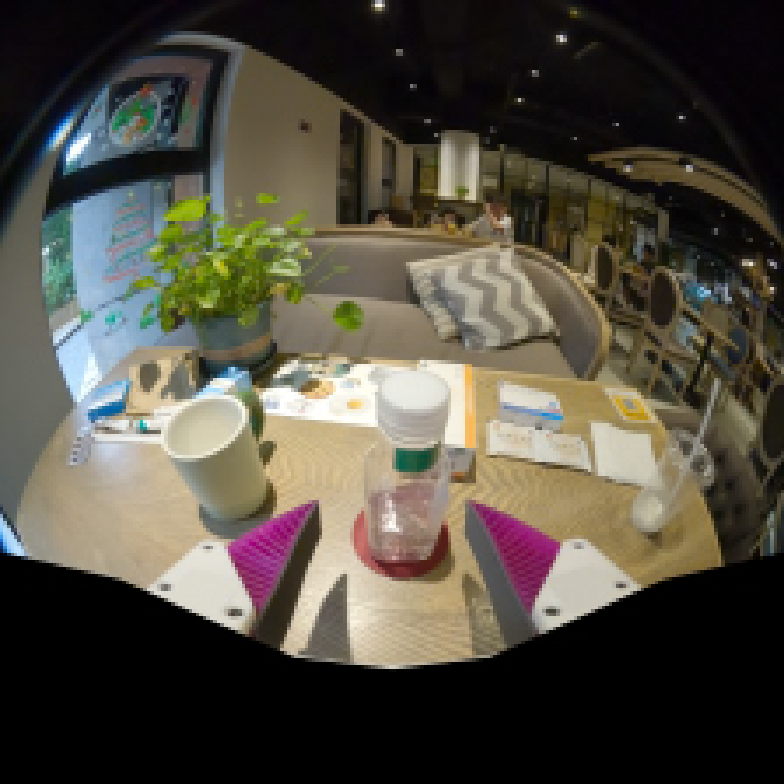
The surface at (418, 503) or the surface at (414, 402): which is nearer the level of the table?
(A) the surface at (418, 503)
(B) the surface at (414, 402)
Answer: A
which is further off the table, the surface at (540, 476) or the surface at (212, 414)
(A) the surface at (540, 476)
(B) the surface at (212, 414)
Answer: B
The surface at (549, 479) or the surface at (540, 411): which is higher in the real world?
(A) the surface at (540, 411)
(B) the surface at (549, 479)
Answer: A
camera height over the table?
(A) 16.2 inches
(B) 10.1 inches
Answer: B
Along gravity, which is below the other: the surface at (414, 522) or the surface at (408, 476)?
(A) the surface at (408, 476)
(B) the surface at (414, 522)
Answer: B
